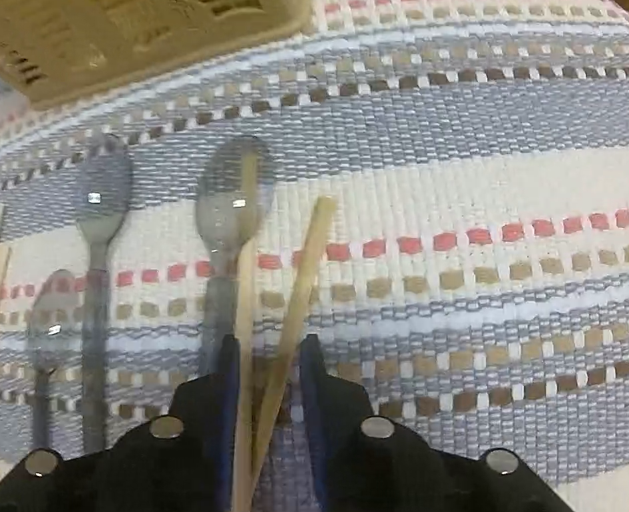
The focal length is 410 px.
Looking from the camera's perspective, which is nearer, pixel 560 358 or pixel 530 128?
pixel 560 358

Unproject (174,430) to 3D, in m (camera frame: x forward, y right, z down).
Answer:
(0.076, -0.028, 0.036)

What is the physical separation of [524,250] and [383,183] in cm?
5.8

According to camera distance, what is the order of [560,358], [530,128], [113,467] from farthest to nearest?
1. [530,128]
2. [560,358]
3. [113,467]

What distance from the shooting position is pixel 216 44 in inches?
7.01

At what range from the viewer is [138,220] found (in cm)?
16.8

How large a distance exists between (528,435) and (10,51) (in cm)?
29.2

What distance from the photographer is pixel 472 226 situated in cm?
14.1

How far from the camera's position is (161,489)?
6.3 cm

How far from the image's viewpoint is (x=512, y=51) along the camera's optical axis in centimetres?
15.4

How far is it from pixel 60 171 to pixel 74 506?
0.603 ft

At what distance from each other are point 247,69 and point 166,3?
0.164ft

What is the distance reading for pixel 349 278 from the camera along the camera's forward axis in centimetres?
14.5

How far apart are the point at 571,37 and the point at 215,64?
0.179 m

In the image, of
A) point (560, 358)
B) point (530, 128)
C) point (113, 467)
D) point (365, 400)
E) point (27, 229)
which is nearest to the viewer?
point (113, 467)

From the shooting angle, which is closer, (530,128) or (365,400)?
(365,400)

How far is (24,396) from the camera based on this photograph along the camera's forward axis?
0.522ft

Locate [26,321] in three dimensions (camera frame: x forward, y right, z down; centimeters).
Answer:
(16.9, -14.5, 3.4)

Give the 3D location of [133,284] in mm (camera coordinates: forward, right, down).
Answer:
(161, -76, 12)

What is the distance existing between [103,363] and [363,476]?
0.427 feet

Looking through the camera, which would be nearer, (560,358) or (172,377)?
(560,358)

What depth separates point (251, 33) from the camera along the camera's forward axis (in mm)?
175

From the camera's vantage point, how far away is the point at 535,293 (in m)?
0.131
